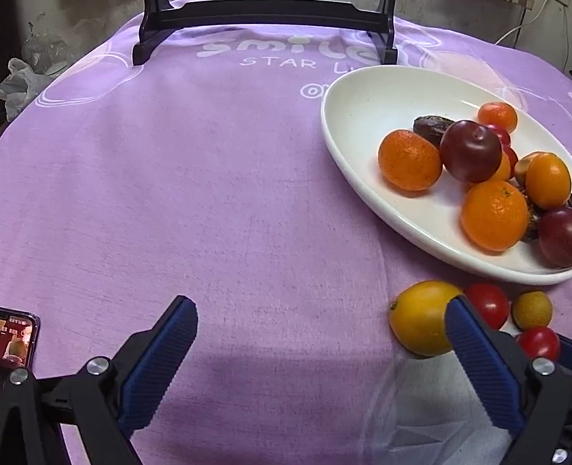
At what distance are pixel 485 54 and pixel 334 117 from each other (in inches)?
15.52

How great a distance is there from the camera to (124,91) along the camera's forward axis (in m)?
0.291

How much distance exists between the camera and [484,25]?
2.545 feet

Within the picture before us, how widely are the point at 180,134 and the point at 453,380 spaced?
0.257 m

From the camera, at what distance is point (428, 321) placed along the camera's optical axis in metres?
0.128

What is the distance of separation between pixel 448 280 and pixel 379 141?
0.128 metres

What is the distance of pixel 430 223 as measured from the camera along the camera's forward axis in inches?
7.35

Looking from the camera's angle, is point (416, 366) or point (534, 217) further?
point (534, 217)

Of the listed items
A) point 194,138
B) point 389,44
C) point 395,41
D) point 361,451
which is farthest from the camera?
point 395,41

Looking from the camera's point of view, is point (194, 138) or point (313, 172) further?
point (194, 138)

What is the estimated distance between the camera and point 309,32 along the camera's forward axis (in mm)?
401

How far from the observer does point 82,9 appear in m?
0.797

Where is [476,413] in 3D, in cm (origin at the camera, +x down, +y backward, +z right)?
(9.5, -12.3, 9.4)

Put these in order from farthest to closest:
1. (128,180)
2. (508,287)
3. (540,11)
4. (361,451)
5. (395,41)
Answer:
(540,11) → (395,41) → (128,180) → (508,287) → (361,451)

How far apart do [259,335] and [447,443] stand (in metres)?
0.109

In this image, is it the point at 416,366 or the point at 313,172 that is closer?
the point at 416,366

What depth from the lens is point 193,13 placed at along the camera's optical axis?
1.215ft

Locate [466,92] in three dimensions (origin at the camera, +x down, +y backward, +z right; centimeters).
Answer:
(-14.8, -27.7, 19.0)

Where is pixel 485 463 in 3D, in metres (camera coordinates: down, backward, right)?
(0.119, -0.104, 0.094)

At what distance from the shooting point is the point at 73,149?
9.15 inches

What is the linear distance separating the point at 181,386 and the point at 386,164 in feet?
0.562

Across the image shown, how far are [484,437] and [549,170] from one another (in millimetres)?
165

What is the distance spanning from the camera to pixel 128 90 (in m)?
0.294
